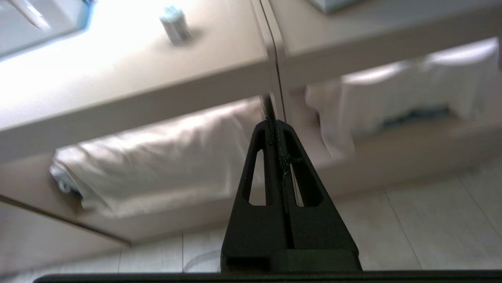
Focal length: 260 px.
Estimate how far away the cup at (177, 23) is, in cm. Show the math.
Physical size ~ 4.6 cm
Opposite edges: (165, 30), (185, 20)
Size in the image = sqrt((185 - 165)**2 + (30 - 20)**2) = 22 px
Distance = focal length * physical size / size in the image = 260 * 4.6 / 22 = 54.4 cm
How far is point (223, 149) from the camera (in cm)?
83.9
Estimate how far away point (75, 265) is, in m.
1.297
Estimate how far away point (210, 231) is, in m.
1.245
